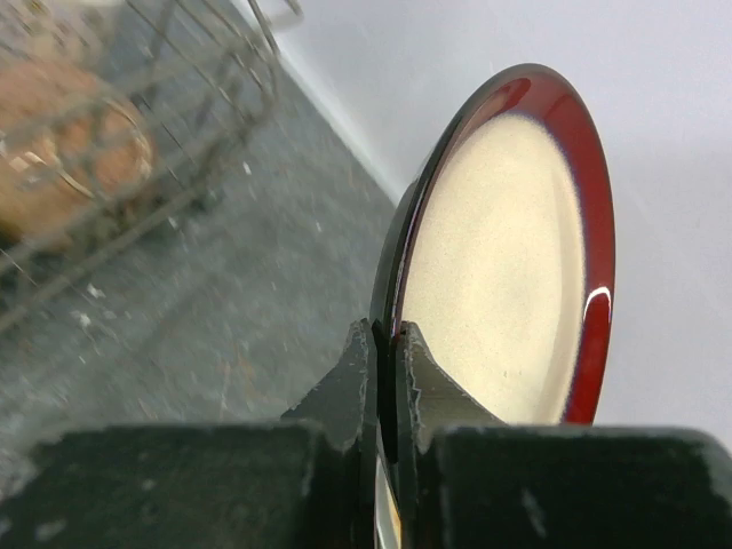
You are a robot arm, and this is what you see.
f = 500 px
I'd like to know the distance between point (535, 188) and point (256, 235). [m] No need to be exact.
Around 0.34 m, point to point.
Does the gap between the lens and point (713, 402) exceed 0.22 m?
Yep.
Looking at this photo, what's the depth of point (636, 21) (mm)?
428 mm.
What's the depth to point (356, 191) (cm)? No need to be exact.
I'd estimate 62 cm.
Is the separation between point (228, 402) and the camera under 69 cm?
Yep.
